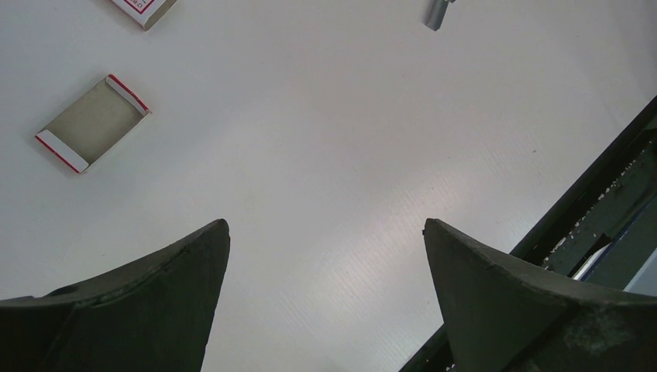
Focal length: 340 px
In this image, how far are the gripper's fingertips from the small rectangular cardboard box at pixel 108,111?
About 21.0 centimetres.
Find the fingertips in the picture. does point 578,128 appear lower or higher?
Higher.
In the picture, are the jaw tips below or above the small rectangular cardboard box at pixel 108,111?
Below.
